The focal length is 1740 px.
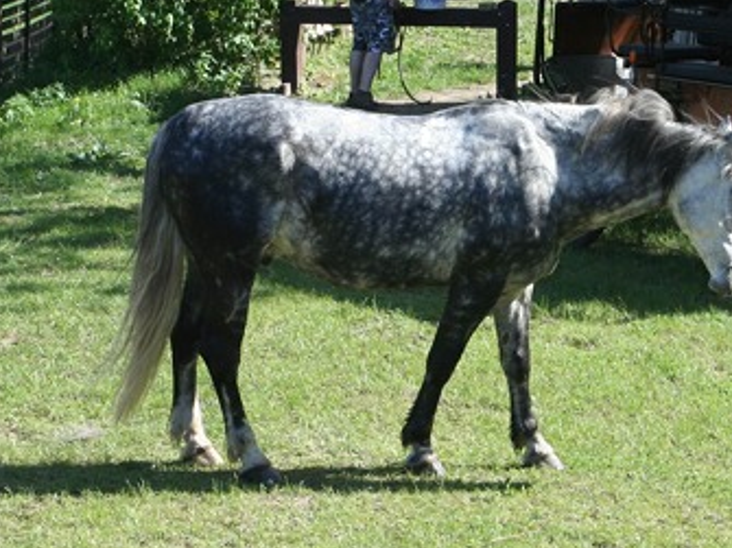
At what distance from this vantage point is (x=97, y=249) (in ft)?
39.3

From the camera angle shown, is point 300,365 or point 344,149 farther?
point 300,365

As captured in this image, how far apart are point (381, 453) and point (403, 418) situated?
0.55m

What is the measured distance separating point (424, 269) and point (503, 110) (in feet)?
2.66

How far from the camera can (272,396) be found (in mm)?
8764

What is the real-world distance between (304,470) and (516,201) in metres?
1.51

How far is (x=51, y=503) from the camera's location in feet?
23.6

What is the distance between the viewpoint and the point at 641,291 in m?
11.0

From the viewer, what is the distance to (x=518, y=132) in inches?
297

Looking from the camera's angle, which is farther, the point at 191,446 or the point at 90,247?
the point at 90,247

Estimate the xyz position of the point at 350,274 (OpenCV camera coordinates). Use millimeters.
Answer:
(-66, 0, 7606)

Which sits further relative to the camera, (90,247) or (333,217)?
(90,247)

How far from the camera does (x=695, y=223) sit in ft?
24.4

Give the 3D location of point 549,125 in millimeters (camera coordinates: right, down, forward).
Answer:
(807, -653, 7623)

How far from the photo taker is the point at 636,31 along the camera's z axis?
14.2 m

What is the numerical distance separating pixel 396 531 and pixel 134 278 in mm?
1710

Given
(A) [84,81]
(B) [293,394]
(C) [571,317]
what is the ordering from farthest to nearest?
(A) [84,81] → (C) [571,317] → (B) [293,394]

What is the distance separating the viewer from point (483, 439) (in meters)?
8.19

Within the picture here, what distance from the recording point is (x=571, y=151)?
756 cm

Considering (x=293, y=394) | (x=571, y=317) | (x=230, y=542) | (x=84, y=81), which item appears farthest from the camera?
(x=84, y=81)

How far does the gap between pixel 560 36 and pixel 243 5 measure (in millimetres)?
4842

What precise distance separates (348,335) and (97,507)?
9.78ft

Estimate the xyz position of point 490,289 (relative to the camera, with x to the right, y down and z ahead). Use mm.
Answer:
(534, 65, 7468)
